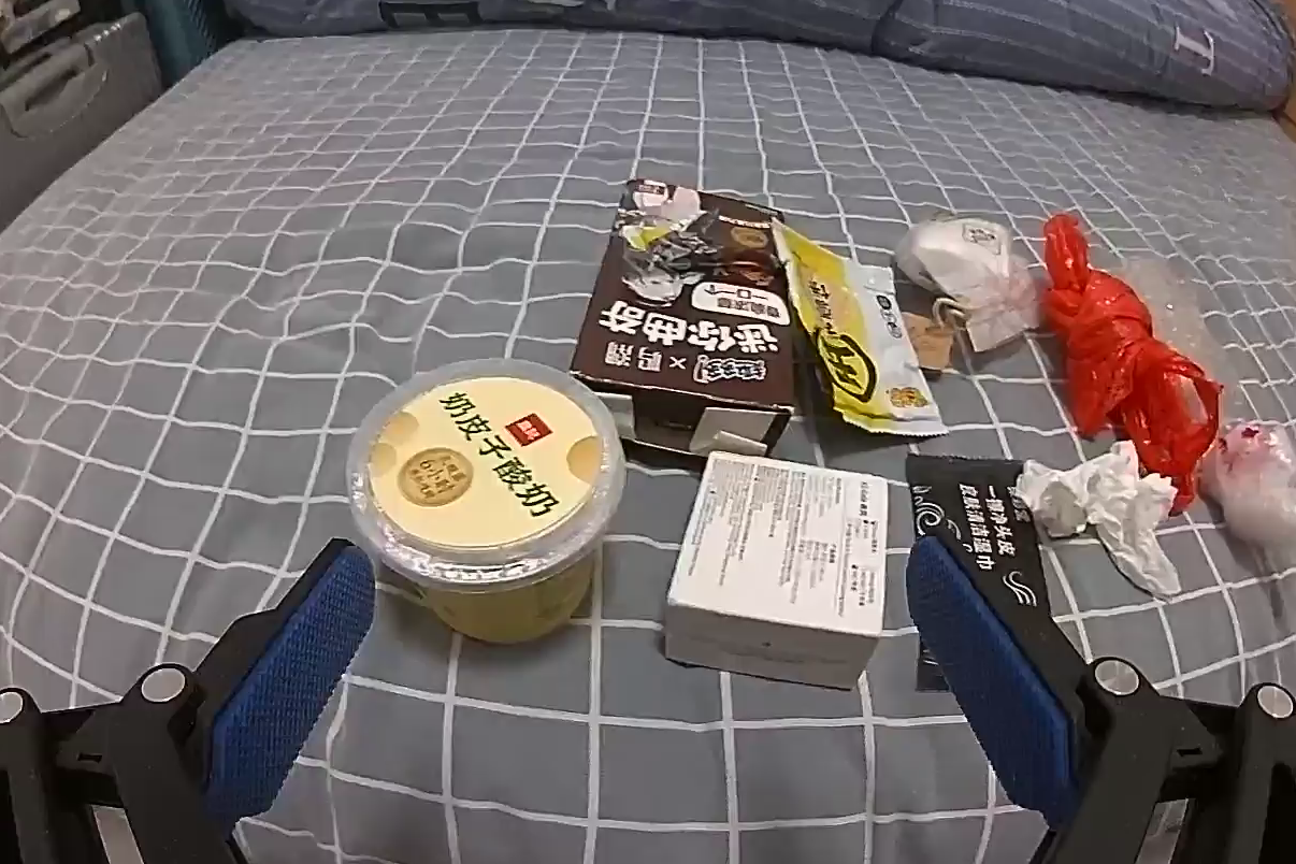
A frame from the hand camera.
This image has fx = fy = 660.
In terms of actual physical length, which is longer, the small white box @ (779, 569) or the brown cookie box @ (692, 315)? brown cookie box
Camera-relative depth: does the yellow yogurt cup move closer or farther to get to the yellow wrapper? farther
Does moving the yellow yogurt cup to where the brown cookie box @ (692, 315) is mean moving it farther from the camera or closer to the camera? farther
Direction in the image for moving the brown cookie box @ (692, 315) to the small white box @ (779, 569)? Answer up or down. down
